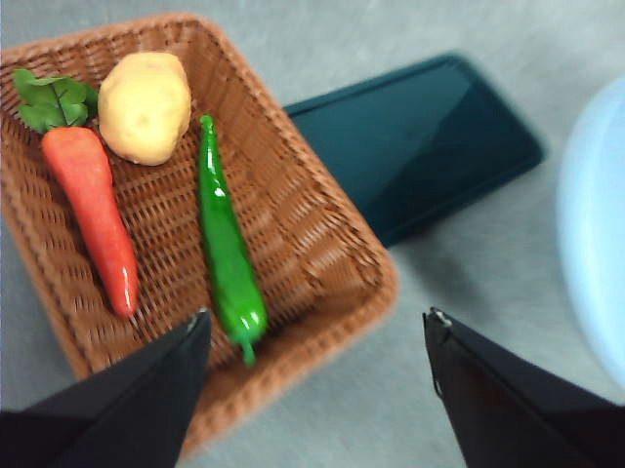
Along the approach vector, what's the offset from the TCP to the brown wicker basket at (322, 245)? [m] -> 0.191 metres
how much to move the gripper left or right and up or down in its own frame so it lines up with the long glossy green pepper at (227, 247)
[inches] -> 2.5 inches left, 1.7 inches down
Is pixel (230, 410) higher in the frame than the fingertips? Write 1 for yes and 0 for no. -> 0
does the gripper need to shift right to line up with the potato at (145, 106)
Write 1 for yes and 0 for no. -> 0
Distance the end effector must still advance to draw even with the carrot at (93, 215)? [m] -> 0.165 metres
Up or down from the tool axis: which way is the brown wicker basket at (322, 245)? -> down
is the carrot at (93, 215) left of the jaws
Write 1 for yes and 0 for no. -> 1
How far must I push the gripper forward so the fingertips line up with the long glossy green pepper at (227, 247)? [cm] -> 16.9 centimetres
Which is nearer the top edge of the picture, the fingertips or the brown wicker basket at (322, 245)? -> the brown wicker basket at (322, 245)
